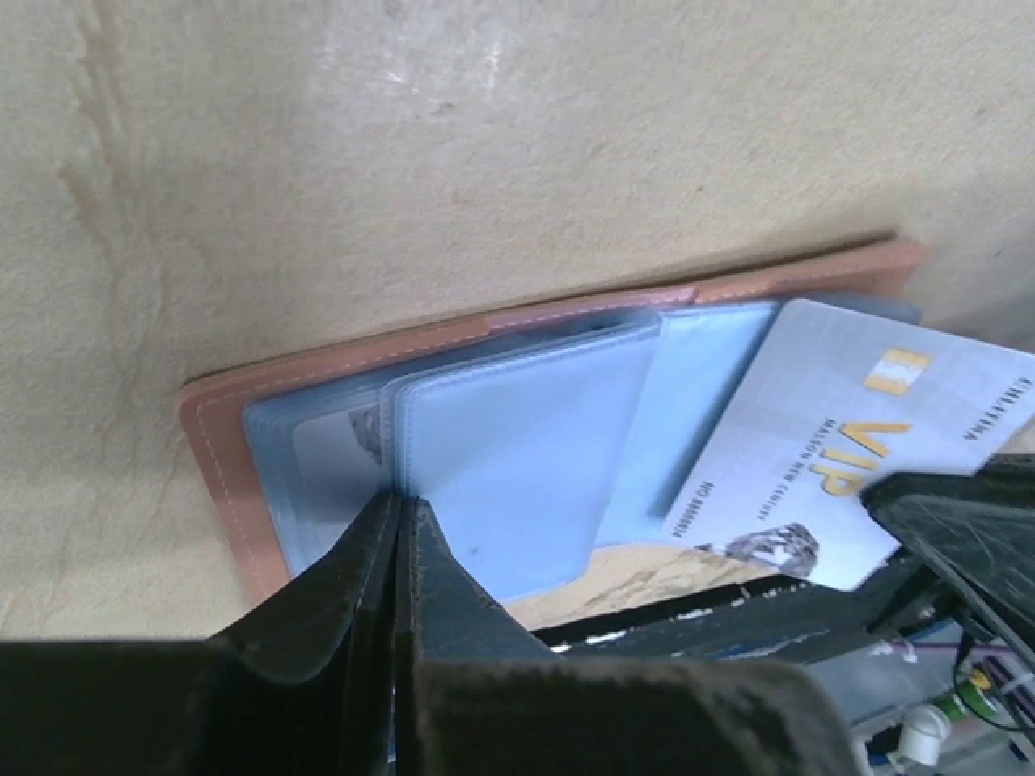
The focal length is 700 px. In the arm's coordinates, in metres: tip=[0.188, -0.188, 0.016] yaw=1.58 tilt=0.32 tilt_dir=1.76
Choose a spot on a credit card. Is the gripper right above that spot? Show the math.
Credit card: at (859, 427)
Spot straight below the gripper: (385, 465)
Error right in the image ≈ 0.102 m
Error up in the image ≈ 0.008 m
Image right, in the arm's axes = (cos(yaw), sin(yaw)) = (cos(1.58), sin(1.58)) = (-0.009, 1.000)
Image up, in the arm's axes = (-sin(yaw), cos(yaw)) = (-1.000, -0.009)
Move = error right × image right + error up × image up = 0.102 × (-0.009, 1.000) + 0.008 × (-1.000, -0.009) = (-0.009, 0.102) m
Goal = tip + move = (0.188, -0.188) + (-0.009, 0.102) = (0.179, -0.086) m
Distance to move = √((-0.009)² + 0.102²) = 0.102 m
Lined up (within 0.02 m)? 0.102 ≥ 0.02, so no
